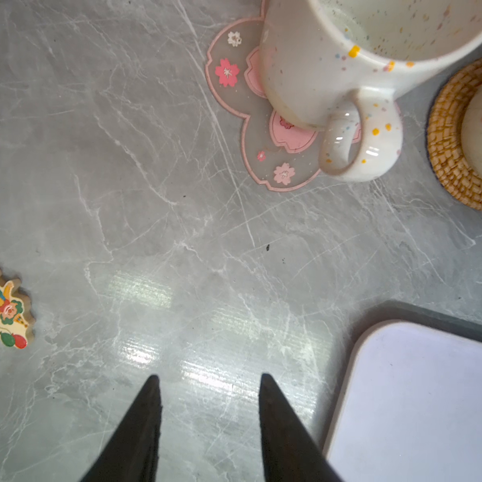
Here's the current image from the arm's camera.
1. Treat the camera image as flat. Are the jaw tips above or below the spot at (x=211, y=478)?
Above.
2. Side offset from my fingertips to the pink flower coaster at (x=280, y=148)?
Right by 0.050 m.
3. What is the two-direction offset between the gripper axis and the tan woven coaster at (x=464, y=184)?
Right by 0.187 m / up by 0.031 m.
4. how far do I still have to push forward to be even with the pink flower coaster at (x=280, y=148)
Around 0.143 m.
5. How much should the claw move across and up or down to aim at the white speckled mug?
Right by 0.053 m / up by 0.101 m.
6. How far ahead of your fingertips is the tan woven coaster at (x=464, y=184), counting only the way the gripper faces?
Around 0.131 m.
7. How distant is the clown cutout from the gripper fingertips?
Around 0.176 m.
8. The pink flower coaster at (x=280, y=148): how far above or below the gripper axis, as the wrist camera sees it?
Up by 0.053 m.
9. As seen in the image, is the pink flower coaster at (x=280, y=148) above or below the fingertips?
Above.
